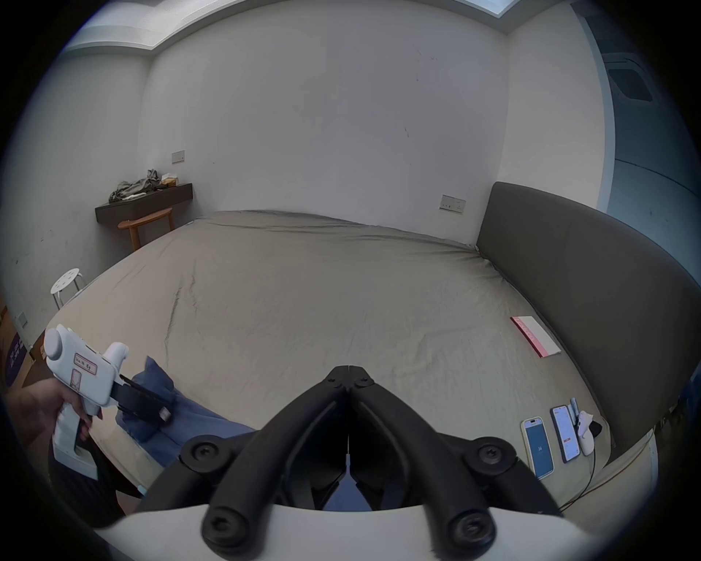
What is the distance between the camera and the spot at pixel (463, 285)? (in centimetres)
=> Estimated at 78.9 cm.
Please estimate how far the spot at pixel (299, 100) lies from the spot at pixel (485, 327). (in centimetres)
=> About 156.1 cm.
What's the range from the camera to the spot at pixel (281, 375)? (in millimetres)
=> Approximately 373 mm.
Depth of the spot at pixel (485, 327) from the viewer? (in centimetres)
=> 56.8 cm from the camera.
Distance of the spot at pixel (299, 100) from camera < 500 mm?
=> no
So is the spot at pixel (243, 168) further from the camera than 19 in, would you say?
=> yes
